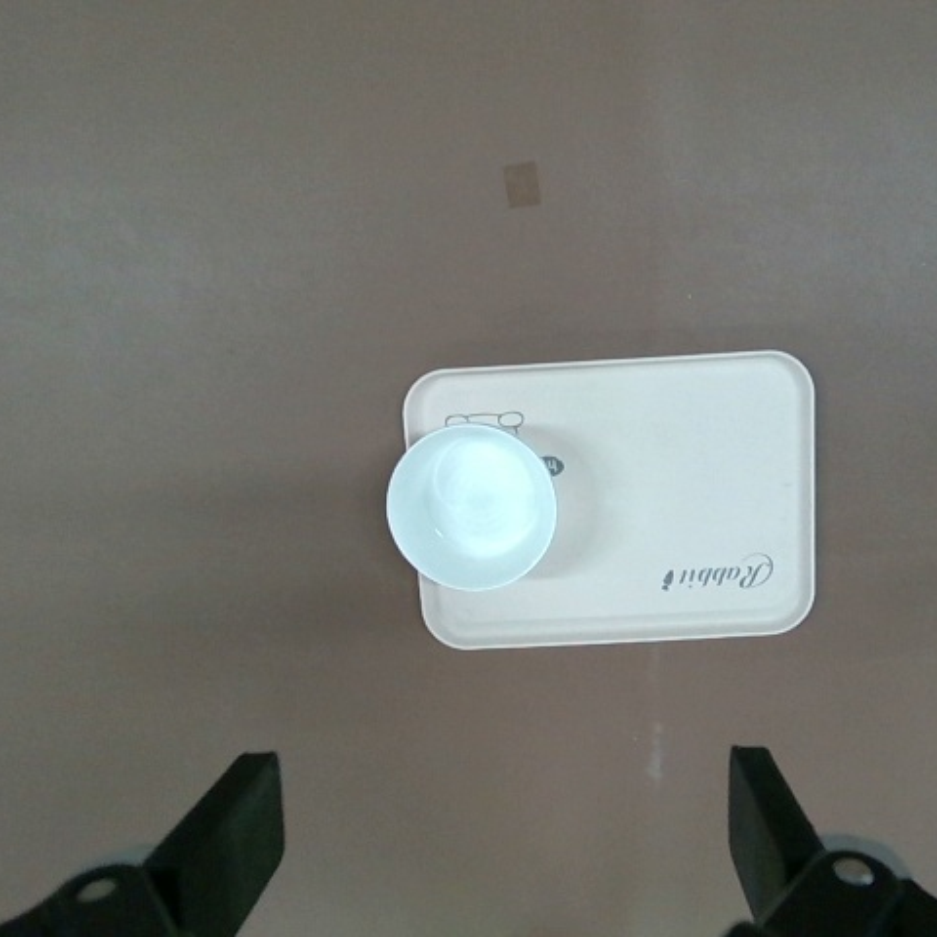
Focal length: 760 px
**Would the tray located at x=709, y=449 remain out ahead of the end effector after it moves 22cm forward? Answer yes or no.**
yes

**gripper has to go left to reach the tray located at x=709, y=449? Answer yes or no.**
no

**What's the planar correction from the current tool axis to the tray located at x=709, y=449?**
right 12.5cm and up 4.7cm

